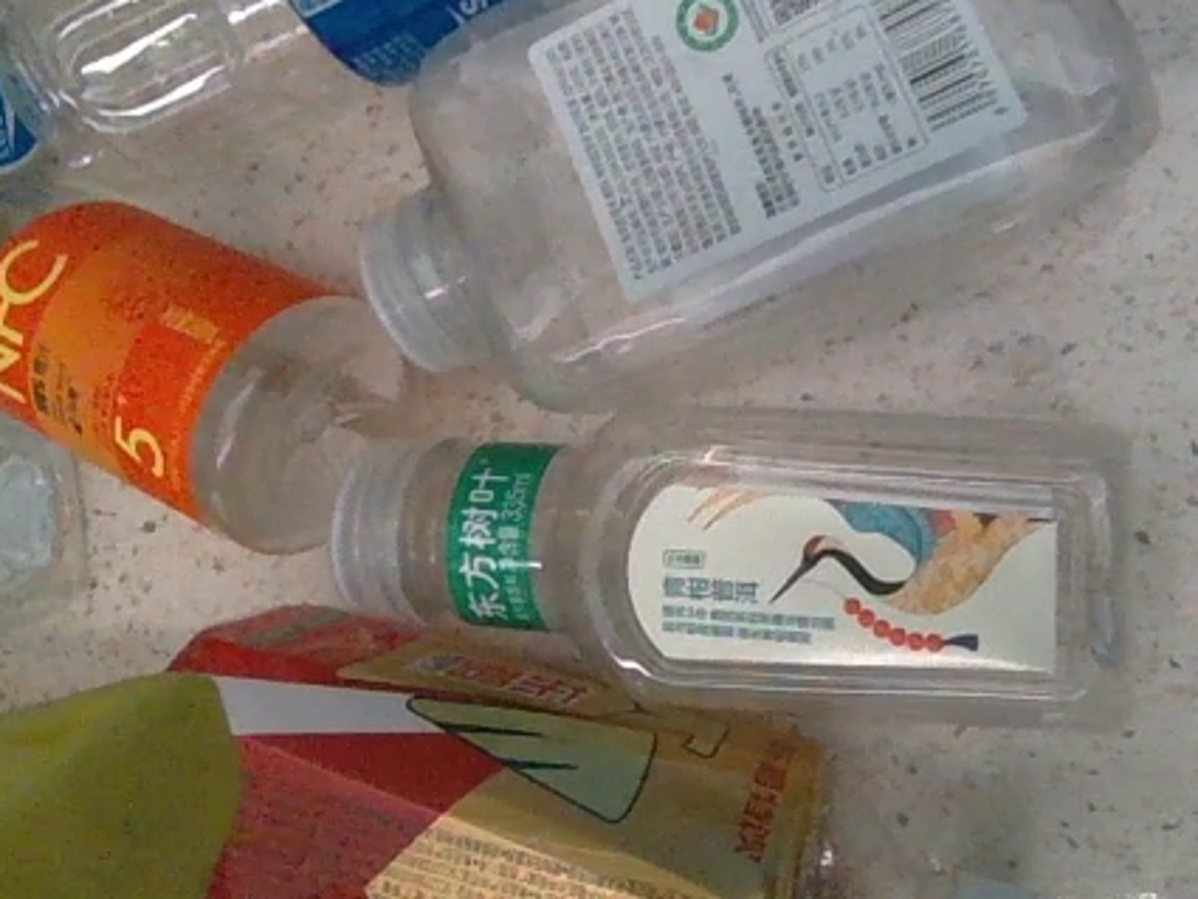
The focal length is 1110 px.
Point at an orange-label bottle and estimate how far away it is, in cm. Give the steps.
Position in the image: (105, 322)
Endpoints: (62, 445), (185, 229)
Size in pixels = √((185 − 62)² + (445 − 229)²) = 249 px
Real size ≈ 5.3 cm
Distance from the camera = focal length × real size / size in pixels = 1110 × 5.3 / 249 = 23.6 cm
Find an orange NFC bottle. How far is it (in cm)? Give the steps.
Position in the image: (178, 362)
Endpoints: (53, 436), (165, 221)
Size in pixels = √((165 − 53)² + (436 − 221)²) = 242 px
Real size ≈ 5.2 cm
Distance from the camera = focal length × real size / size in pixels = 1110 × 5.2 / 242 = 23.9 cm
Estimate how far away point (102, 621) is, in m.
0.295
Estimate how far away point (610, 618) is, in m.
0.206
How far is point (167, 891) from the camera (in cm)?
8.4
